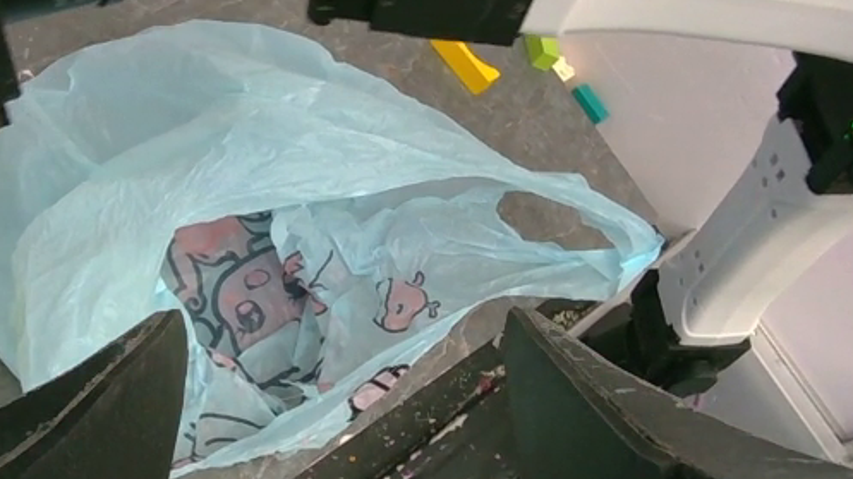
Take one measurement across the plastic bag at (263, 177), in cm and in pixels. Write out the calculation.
Real span: about 24.1 cm
Endpoints: (184, 24), (372, 387)
Span in the image = sqrt((372 - 184)^2 + (387 - 24)^2) = 409 px
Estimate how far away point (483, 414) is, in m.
0.580
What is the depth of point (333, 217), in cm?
49.4
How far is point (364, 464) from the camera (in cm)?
51.7
